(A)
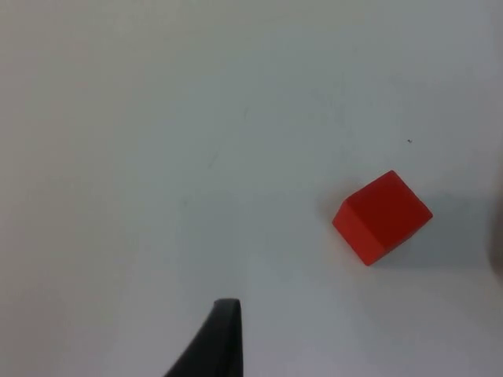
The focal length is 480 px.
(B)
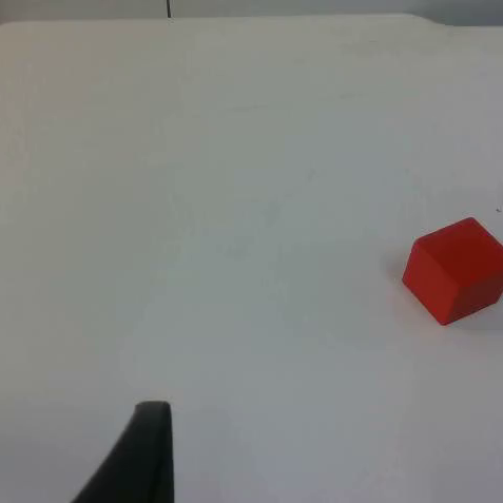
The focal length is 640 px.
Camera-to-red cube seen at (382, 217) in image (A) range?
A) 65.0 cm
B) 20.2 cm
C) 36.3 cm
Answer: C) 36.3 cm
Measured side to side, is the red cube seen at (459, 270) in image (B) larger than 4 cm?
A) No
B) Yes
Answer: B) Yes
